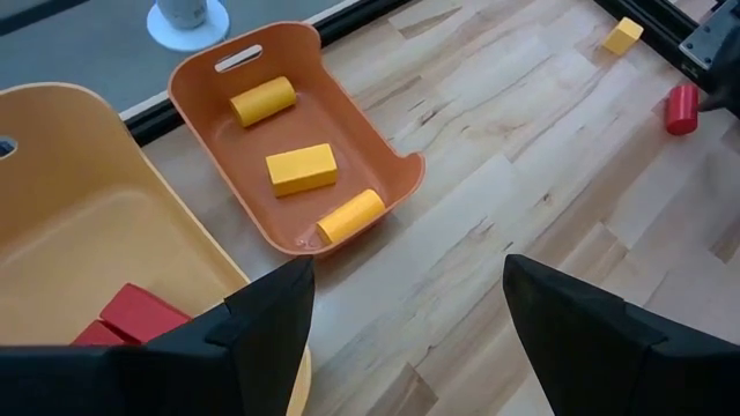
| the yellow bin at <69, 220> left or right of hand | left |
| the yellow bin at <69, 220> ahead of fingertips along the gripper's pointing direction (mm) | 200 |
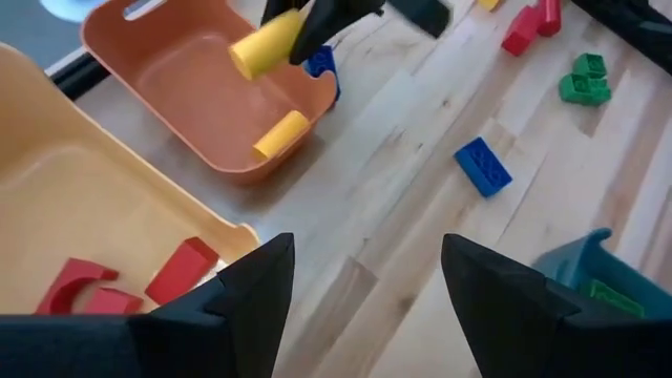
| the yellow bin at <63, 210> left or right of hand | left |
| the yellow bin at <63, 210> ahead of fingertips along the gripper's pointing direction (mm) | 187 |
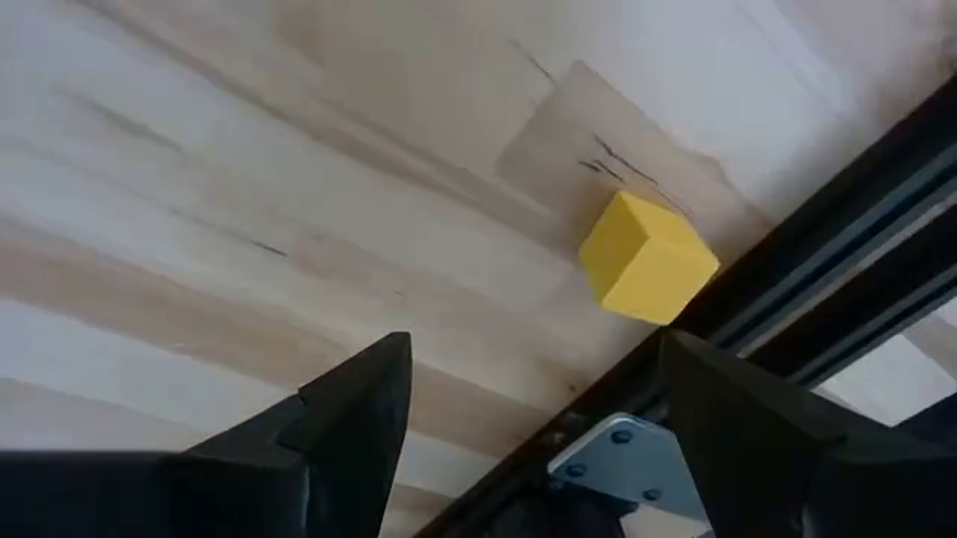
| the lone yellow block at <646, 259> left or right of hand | right |
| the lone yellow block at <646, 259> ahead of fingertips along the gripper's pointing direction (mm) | 47 |
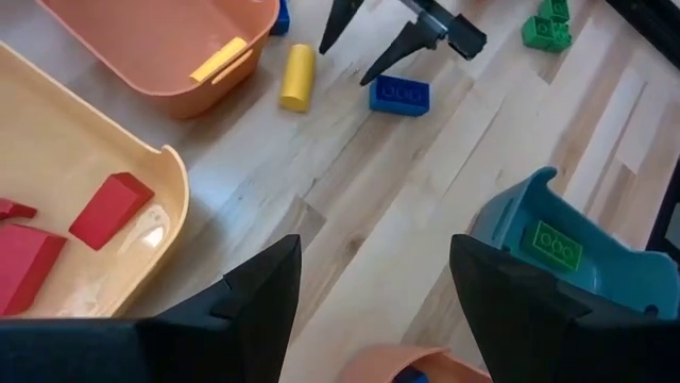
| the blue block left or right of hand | right |
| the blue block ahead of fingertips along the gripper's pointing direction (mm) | 289 |
